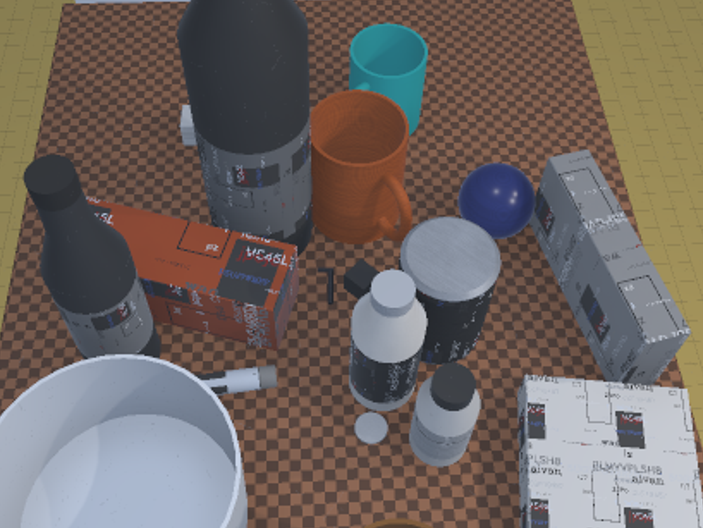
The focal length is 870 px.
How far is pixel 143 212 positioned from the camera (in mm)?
704

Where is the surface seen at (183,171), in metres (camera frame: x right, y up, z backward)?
(-0.157, 0.087, -0.813)

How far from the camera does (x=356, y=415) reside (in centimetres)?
68.7

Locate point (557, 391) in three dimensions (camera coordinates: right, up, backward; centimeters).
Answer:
(15.6, -9.6, -66.6)

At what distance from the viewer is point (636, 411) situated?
65.8 cm

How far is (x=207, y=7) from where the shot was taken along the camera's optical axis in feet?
1.79

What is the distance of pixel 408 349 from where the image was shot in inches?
23.93

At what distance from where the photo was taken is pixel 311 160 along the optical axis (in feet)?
2.34

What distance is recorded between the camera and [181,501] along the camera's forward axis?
0.64 metres

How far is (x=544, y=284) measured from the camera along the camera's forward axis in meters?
0.76

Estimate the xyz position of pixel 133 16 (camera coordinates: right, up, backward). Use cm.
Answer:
(-23.3, 26.4, -92.5)

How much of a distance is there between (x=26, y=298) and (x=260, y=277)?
0.700 ft

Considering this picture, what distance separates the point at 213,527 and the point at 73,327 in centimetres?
17.5

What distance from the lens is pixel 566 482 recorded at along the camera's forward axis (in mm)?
628

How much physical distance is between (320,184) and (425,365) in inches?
6.74

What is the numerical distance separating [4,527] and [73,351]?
15.6 centimetres
